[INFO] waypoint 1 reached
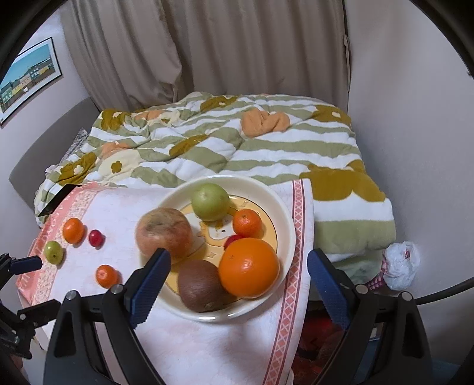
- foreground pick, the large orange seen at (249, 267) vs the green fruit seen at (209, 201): the large orange
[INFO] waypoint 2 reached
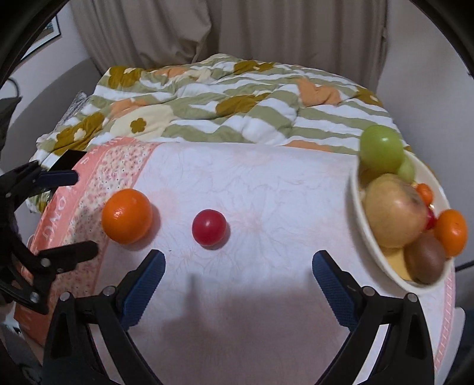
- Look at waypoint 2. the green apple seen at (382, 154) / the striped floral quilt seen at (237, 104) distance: 54.2 cm
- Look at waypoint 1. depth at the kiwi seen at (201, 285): 16.0 cm
